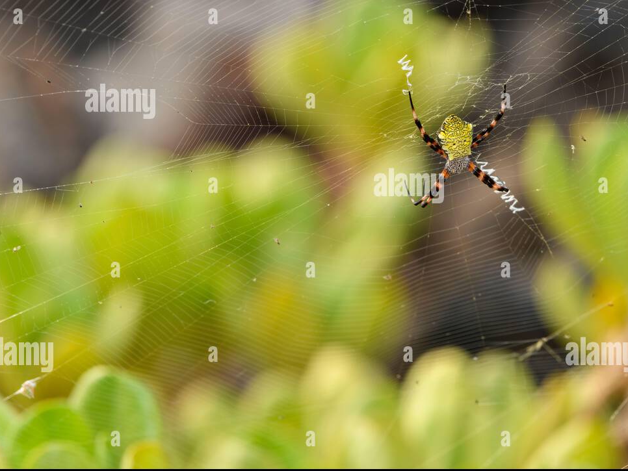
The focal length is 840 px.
[INFO] required jaw opening for the green leaf located at (116, 410) (centimetres): 4.0
[INFO] the green leaf located at (116, 410) z-depth (centimetres): 39.2
